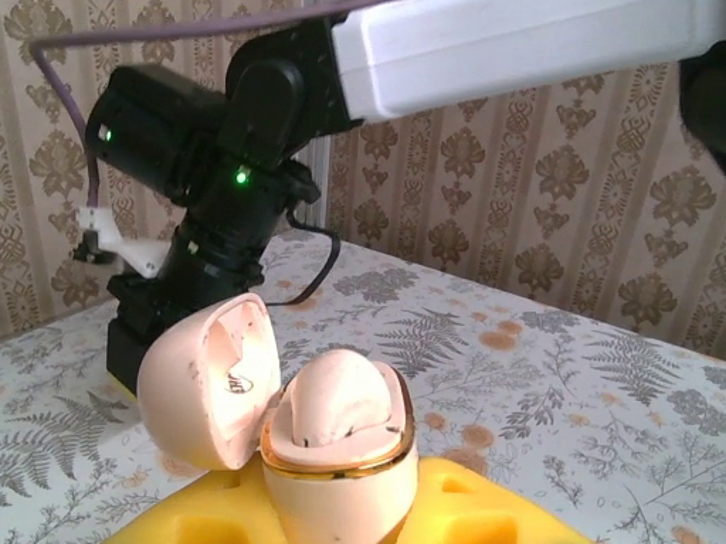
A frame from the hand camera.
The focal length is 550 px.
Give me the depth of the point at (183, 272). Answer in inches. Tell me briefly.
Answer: The estimated depth of the point at (183, 272) from the camera is 13.5in.
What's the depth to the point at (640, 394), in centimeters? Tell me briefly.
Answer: The camera sees the point at (640, 394) at a depth of 56.4cm.
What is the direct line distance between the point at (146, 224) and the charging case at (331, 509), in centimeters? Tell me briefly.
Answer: Measured in 3D, the distance from the point at (146, 224) to the charging case at (331, 509) is 70.6cm.
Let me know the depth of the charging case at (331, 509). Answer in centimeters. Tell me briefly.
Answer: The camera is separated from the charging case at (331, 509) by 6.7cm.
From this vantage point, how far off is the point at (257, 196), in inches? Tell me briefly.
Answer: The camera sees the point at (257, 196) at a depth of 13.0in.
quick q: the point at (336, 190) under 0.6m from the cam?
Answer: no
